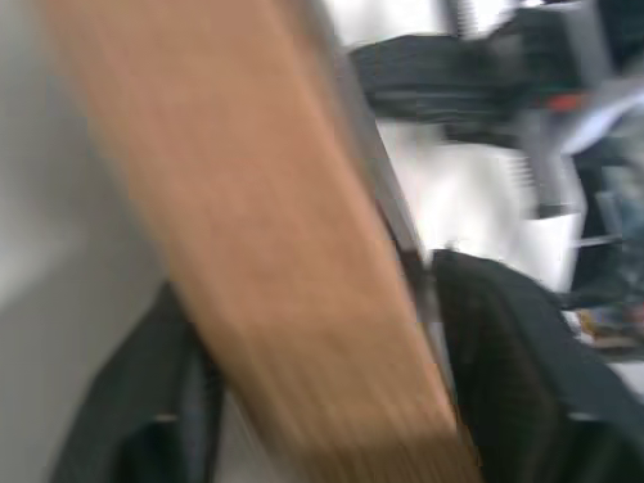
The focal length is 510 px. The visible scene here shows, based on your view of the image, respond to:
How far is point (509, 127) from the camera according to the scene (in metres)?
0.197

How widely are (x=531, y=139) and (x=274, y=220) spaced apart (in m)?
0.157

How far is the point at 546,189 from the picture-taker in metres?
0.187

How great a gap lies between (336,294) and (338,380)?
11 millimetres

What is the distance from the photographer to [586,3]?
0.548 feet

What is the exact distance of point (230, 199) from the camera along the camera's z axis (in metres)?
0.059

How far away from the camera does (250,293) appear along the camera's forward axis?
0.200 feet

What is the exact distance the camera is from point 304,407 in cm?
6.4

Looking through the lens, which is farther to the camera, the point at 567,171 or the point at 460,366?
the point at 567,171

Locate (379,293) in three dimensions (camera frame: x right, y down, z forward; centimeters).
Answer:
(0.7, 0.6, 6.1)

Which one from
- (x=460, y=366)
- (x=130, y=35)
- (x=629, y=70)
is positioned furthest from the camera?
(x=629, y=70)

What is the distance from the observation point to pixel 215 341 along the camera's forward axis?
0.207ft

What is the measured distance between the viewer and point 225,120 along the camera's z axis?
5.7 centimetres

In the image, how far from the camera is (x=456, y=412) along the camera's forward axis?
2.93 inches

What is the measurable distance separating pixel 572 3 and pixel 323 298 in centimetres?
16.5

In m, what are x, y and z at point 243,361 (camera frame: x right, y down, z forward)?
(-0.010, 0.015, 0.063)

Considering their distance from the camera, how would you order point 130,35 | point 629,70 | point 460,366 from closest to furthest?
1. point 130,35
2. point 460,366
3. point 629,70

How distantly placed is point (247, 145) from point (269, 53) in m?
0.011

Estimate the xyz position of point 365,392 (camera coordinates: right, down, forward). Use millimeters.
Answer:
(5, 19, 64)

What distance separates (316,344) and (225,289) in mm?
13

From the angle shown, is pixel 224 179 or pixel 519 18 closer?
pixel 224 179

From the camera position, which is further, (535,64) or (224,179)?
(535,64)

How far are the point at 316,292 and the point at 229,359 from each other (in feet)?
0.046
